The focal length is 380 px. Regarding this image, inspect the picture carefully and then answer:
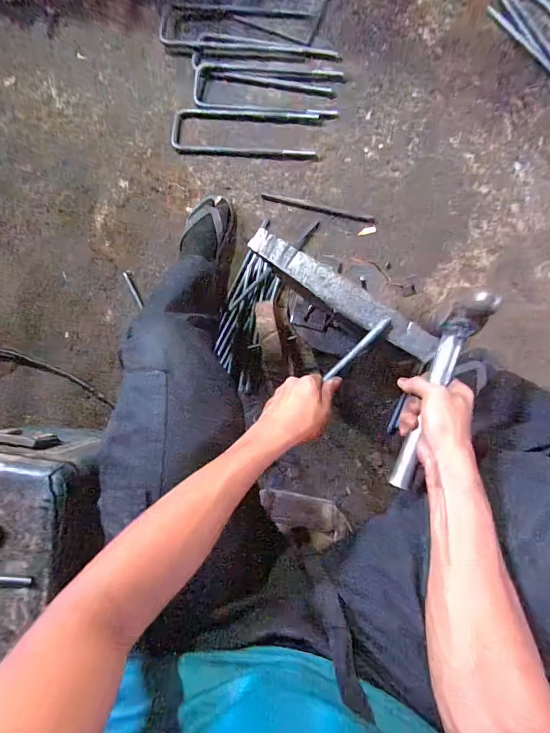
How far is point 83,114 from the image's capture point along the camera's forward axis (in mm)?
991

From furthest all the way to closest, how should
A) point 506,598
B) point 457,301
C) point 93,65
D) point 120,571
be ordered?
point 93,65, point 457,301, point 506,598, point 120,571

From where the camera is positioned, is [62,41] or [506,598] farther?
[62,41]

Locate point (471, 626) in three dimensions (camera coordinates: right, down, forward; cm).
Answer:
(17.2, 22.8, 33.0)

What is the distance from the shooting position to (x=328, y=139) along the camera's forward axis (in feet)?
3.072

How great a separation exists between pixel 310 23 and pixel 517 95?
0.544 m

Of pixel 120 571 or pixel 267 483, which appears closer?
pixel 120 571

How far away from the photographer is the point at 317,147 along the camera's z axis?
3.075 ft

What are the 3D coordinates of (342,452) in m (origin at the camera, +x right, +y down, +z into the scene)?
(0.158, 0.201, 0.882)

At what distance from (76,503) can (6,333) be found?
617 mm

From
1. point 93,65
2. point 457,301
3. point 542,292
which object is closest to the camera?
point 457,301

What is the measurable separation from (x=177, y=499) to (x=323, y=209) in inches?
31.64

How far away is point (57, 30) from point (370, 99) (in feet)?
2.841

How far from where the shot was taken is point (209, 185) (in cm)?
94.9

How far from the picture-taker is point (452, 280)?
885mm

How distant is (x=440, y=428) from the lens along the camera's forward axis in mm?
400

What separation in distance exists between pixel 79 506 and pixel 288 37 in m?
1.167

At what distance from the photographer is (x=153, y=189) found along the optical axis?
966 mm

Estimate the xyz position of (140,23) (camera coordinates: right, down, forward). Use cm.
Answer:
(-35.8, -91.0, 99.8)

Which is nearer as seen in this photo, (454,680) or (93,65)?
(454,680)

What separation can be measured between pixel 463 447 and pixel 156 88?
111.2cm

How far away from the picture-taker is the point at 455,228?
902mm

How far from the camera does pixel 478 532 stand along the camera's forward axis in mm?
359
